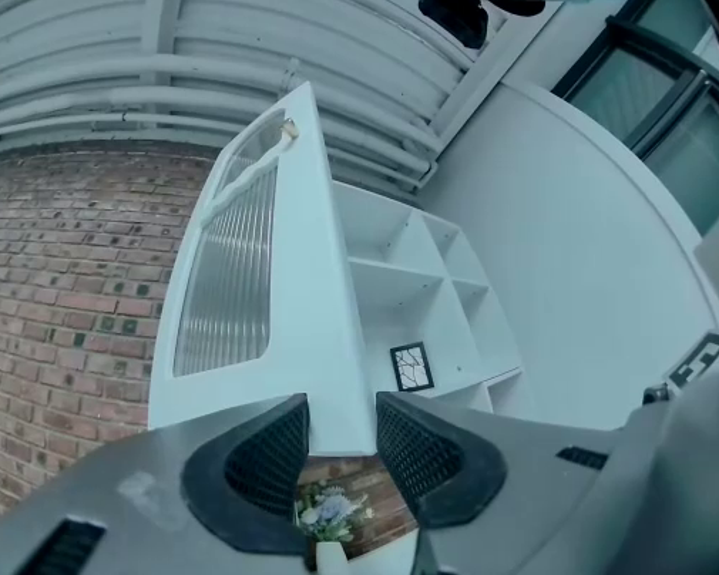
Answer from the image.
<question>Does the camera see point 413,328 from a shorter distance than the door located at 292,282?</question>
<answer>no</answer>
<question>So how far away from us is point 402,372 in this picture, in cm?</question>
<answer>66.2 cm from the camera.</answer>
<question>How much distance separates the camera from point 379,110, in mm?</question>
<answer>It's roughly 965 mm from the lens.</answer>
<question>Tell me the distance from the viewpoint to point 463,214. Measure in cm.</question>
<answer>131.3 cm, roughly.</answer>
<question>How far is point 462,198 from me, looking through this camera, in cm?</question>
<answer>Somewhere near 132.7 cm.</answer>
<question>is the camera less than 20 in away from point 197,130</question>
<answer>no</answer>
